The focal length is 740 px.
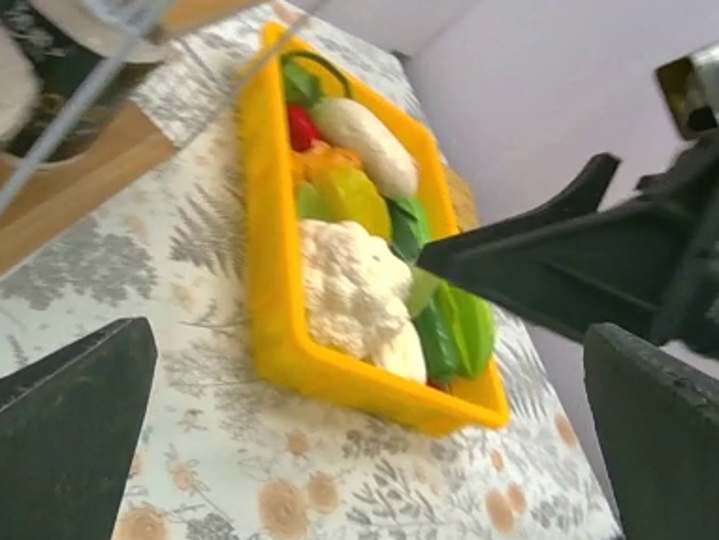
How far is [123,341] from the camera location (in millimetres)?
133

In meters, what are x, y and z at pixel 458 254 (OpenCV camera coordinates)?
(0.039, -0.006, 0.288)

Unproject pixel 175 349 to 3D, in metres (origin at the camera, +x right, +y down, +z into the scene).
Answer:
(-0.121, 0.052, 0.491)

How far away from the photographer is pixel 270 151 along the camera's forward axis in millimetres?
608

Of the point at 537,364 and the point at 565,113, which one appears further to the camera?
the point at 565,113

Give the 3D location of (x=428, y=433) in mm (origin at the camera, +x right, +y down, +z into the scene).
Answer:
(60, 142, 647)

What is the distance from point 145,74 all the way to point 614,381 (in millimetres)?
379

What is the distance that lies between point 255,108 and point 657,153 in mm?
506

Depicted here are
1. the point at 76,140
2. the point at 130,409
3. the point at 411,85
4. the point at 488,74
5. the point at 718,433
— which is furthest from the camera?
the point at 411,85

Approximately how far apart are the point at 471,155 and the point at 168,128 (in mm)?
541

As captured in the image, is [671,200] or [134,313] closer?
[671,200]

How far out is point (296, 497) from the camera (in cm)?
50.1

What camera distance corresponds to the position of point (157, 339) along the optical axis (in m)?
0.484

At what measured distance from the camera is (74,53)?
39.9 centimetres

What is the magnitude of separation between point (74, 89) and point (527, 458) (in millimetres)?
559

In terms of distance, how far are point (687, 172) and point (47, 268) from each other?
0.360 m

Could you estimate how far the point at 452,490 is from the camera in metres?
0.634

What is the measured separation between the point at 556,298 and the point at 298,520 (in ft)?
0.925

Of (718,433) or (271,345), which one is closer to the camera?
(718,433)

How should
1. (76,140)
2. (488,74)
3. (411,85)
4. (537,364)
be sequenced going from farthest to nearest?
(411,85)
(488,74)
(537,364)
(76,140)

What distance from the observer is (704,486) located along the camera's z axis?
95 millimetres

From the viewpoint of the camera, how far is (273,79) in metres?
0.648

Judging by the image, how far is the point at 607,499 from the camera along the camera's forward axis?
844mm
